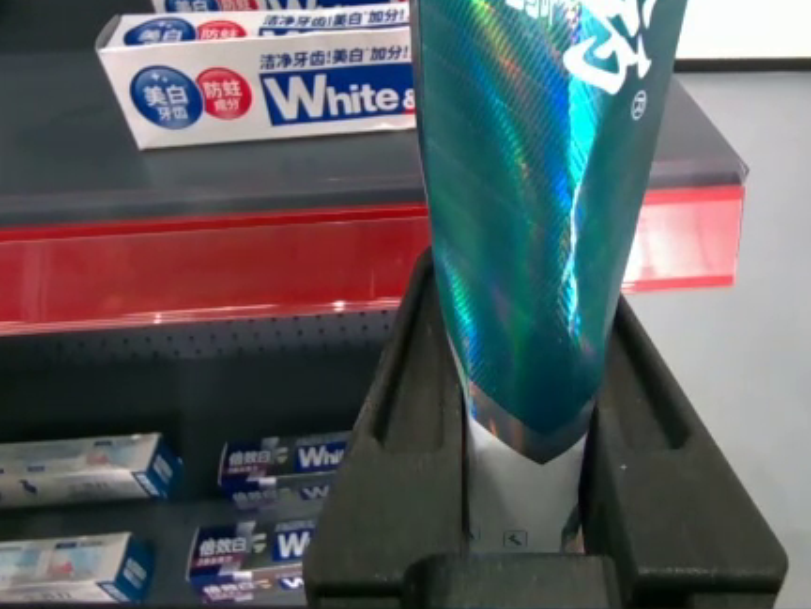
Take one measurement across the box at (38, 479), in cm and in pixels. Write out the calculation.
True size ≈ 5.9 cm
Opposite edges: (36, 443), (40, 505)
Apparent size = √((40 − 36)² + (505 − 443)²) = 62 px
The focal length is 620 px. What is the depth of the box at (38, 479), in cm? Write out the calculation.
Depth = focal length × true size ÷ apparent size = 620 × 5.9 ÷ 62 = 59.0 cm
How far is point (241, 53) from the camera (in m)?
0.243
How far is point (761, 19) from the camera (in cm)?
185.4
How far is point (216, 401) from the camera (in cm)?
66.3
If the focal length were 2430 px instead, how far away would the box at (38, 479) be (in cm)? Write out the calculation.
Depth = focal length × true size ÷ apparent size = 2430 × 5.9 ÷ 62 = 231.2 cm
